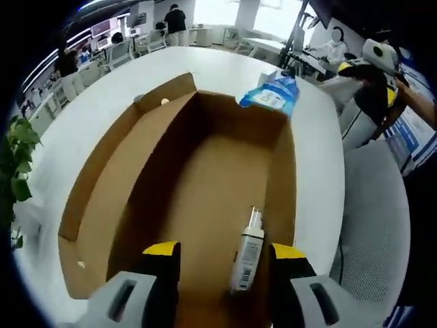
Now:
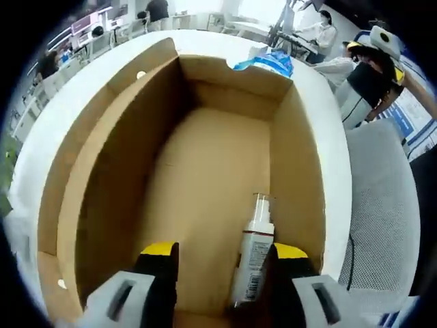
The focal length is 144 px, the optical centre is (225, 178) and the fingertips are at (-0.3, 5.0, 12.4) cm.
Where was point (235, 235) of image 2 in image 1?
[235, 238]
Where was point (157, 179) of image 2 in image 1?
[177, 193]
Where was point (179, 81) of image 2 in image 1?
[197, 111]
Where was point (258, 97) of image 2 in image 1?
[260, 128]
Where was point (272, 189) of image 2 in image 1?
[266, 204]
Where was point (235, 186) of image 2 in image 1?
[237, 200]
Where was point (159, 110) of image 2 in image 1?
[182, 137]
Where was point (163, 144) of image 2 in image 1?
[183, 165]
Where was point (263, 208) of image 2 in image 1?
[256, 217]
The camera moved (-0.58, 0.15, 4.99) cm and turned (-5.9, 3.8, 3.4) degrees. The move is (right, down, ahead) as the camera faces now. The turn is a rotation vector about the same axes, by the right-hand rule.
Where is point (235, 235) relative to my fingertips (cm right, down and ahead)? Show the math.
In image 1: (235, 238)
Lens distortion: small
Corrected for the turn = (235, 238) rotated by (5.9, -3.8, -3.4) degrees = (228, 221)
Shift in y = 221 - 235 = -14 px
Pixels from centre = 221 - 178 = 43 px
Depth = (focal length * move down - pixels from centre * move ahead) / shift = (144 * 0.15 - 43 * 4.99) / (-14) = (21.6 - 214.57) / (-14) = -192.97 / (-14) = 13.8 cm
Right of the camera ≈ 1.1 cm
Down from the camera ≈ 5.9 cm
From the fingertips = (right, down, depth) - fingertips = (1.1, 5.9, 13.8) - (-0.3, 5.0, 12.4) = (1.4, 0.9, 1.4) cm
Between the fingers? maybe
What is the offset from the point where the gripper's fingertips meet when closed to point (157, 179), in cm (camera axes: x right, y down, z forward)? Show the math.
In image 1: (177, 193)
Lens distortion: too large to triangulate
Depth ≈ 15.4 cm
Right of the camera ≈ -7.9 cm
Down from the camera ≈ 0.2 cm
From the fingertips = (right, down, depth) - fingertips = (-7.9, 0.2, 15.4) - (-0.3, 5.0, 12.4) = (-7.6, -4.8, 3.0) cm
Between the fingers? no
